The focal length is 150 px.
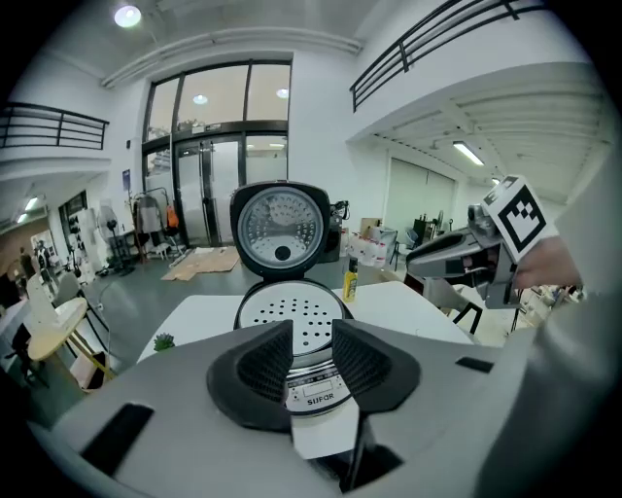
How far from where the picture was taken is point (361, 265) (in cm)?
269.5

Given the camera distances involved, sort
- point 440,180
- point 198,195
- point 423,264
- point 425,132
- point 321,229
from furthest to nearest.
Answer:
1. point 440,180
2. point 198,195
3. point 425,132
4. point 321,229
5. point 423,264

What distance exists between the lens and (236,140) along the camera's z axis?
2.420 metres

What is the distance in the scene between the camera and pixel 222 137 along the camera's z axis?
91.08 inches

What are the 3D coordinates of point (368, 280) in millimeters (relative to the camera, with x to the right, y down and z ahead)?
(887, 506, 2191)

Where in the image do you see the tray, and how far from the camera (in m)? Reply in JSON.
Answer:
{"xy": [292, 309], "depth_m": 0.369}

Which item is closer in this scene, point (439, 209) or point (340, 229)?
point (340, 229)

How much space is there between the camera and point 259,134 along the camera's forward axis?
250.4cm

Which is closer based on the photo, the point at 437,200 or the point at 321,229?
the point at 321,229

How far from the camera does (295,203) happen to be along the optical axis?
37.2 centimetres

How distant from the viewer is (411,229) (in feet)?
12.603

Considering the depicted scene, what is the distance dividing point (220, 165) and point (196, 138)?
843 millimetres

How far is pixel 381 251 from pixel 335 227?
3.484ft

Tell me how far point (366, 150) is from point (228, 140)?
9.701 ft

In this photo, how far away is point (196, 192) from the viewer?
2.545 meters

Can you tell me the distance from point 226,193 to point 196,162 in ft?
3.140

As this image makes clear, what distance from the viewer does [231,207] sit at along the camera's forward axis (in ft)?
1.025

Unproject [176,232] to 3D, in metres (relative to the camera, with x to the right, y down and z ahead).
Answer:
(-2.879, -0.330, 2.446)
